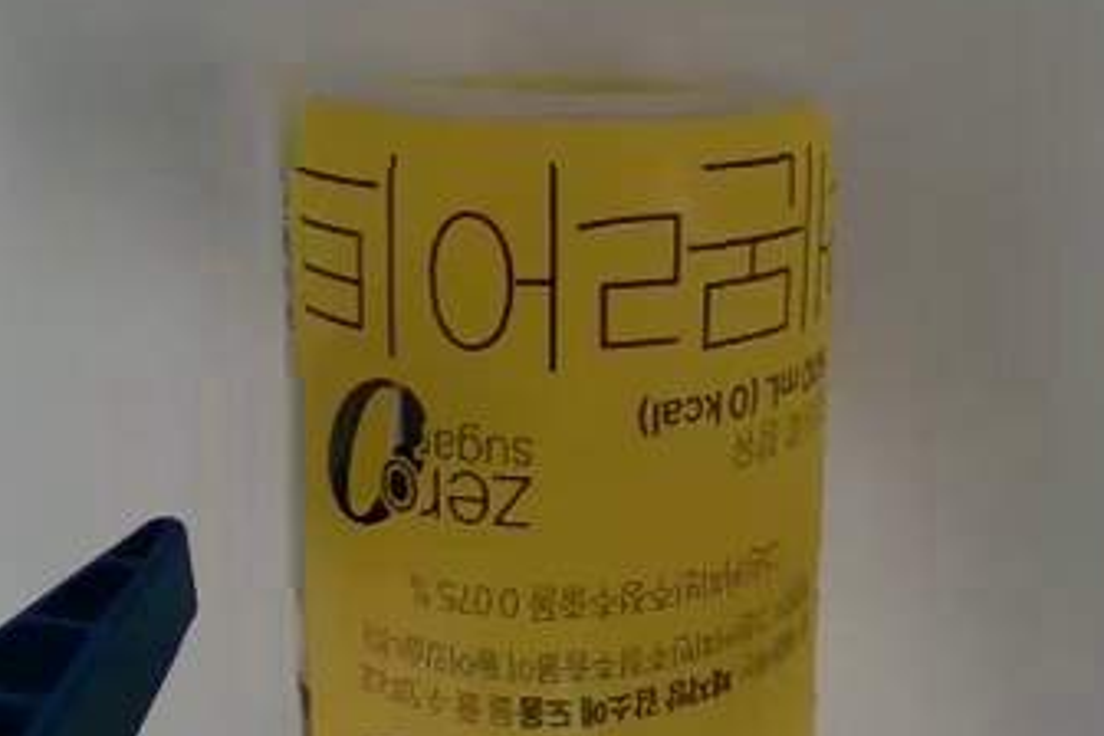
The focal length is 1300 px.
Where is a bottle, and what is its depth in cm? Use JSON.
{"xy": [560, 662], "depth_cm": 12.8}
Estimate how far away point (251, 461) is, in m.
0.19
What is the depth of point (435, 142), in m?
0.12
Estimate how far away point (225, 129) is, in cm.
18.6
